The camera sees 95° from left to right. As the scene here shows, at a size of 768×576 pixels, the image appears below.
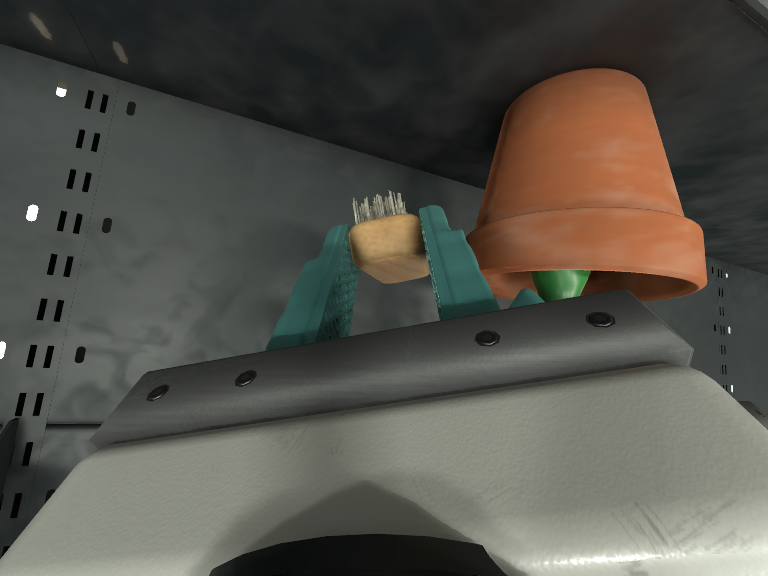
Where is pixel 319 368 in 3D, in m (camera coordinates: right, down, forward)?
(-0.013, 0.016, 0.072)

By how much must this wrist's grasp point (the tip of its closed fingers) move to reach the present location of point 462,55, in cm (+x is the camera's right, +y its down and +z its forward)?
(5.0, -12.7, 5.0)

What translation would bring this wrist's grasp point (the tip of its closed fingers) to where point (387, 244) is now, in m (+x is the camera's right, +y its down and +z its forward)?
(-0.001, 0.007, -0.024)

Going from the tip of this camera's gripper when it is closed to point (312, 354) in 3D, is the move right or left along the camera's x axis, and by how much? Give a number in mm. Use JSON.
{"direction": "left", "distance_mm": 18}

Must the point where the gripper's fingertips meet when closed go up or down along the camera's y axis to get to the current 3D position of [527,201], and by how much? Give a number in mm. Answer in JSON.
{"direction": "up", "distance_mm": 28}

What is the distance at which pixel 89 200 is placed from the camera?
274mm

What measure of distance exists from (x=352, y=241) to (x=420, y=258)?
1.37 inches

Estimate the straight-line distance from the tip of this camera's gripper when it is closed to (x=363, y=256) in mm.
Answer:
27

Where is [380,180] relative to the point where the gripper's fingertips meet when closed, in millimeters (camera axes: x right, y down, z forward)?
(-6, -88, 192)

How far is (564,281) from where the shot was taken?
0.252 m

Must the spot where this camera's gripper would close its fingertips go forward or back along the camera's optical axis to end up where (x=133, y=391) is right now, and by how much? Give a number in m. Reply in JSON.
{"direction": "back", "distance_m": 0.104}

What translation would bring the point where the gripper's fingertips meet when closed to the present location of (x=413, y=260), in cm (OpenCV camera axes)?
(1.2, 1.3, -0.7)

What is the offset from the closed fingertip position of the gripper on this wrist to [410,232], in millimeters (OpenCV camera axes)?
(10, 1, -24)

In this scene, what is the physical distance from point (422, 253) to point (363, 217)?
0.117 feet

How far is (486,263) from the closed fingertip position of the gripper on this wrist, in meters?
0.079

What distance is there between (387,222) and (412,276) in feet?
0.252

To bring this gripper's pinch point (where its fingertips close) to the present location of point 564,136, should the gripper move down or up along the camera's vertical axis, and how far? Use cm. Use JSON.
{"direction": "up", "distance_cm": 6.9}

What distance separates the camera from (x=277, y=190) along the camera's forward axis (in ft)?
1.089

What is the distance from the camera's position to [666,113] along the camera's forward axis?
270 millimetres

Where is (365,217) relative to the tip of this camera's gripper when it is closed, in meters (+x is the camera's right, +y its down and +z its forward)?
(-0.012, -0.009, -0.008)
